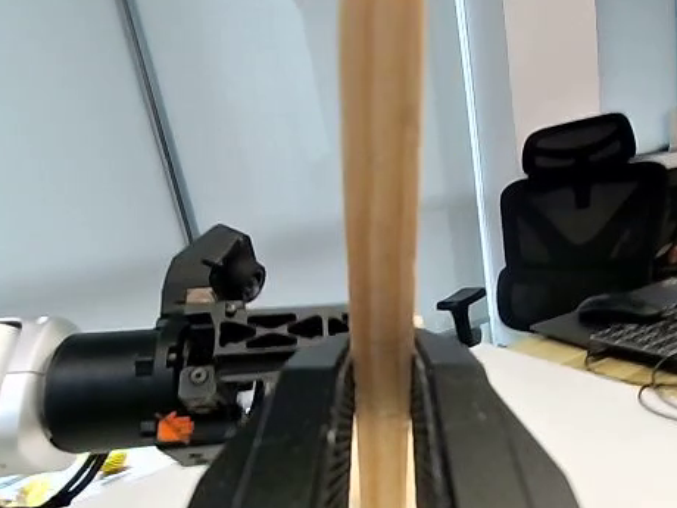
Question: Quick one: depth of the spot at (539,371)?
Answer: Approximately 520 millimetres.

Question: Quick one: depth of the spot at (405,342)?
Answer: Approximately 85 millimetres.

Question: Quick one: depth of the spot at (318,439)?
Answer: Approximately 62 millimetres.

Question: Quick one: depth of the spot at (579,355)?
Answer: Approximately 557 millimetres.

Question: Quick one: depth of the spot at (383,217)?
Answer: Approximately 76 millimetres.

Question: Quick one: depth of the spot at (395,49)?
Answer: Approximately 71 millimetres.

